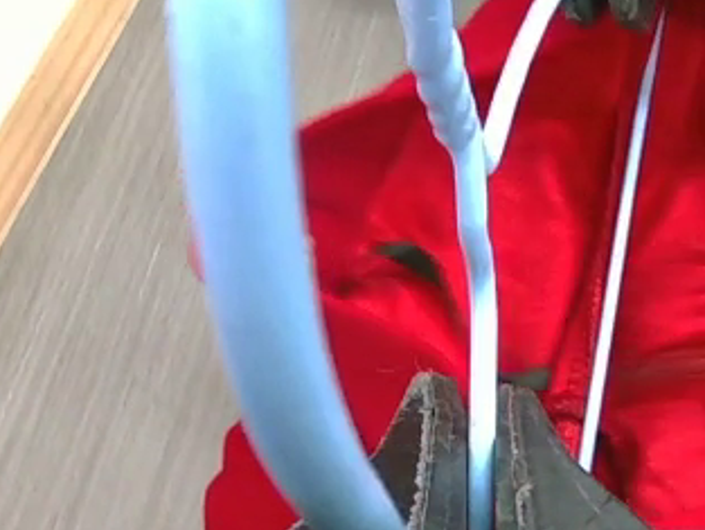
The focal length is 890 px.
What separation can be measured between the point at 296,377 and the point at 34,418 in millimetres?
501

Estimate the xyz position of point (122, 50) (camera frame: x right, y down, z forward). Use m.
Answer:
(-0.145, -0.138, 0.603)

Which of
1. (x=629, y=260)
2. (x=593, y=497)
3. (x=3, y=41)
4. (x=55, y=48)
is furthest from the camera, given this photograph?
(x=3, y=41)

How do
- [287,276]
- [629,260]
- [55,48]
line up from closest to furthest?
[287,276] → [629,260] → [55,48]

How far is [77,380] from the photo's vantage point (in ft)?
1.701

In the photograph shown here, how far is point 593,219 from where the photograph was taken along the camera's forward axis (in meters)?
0.248

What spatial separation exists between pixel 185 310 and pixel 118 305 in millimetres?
40

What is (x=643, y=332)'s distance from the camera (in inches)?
9.55

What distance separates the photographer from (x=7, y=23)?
2.042 ft

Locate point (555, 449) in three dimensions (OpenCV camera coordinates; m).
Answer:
(0.024, 0.022, 0.103)

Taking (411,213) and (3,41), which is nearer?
(411,213)

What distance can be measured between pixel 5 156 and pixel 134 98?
0.087m

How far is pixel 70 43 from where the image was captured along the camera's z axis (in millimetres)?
570

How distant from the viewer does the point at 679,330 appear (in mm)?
240

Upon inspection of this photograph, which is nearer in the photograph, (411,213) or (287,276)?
(287,276)

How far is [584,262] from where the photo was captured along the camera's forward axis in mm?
247

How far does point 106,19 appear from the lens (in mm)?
595

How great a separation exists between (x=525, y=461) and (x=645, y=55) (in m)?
0.173

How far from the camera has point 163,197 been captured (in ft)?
1.823

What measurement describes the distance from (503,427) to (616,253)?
0.145m

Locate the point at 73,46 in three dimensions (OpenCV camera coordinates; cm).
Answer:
(-16.7, -13.3, 57.3)

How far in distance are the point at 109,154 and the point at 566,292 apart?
396mm
